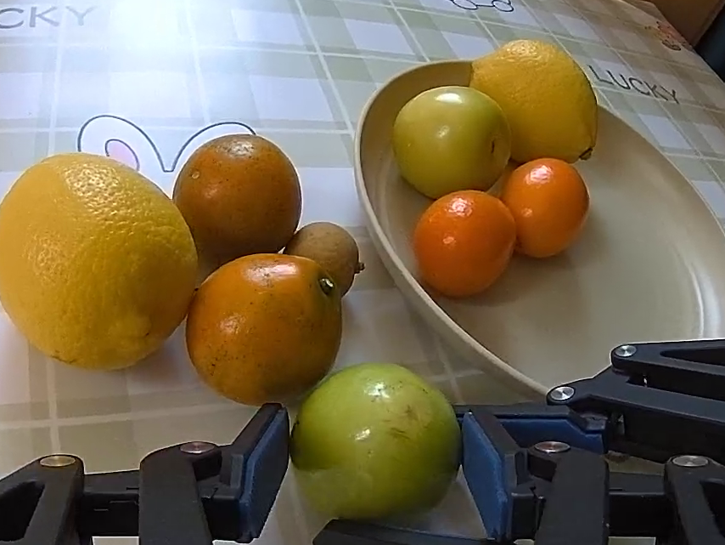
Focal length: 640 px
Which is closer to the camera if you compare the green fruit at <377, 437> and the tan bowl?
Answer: green fruit
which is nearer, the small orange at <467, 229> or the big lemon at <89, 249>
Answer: big lemon
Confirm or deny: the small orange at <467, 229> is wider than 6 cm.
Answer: No
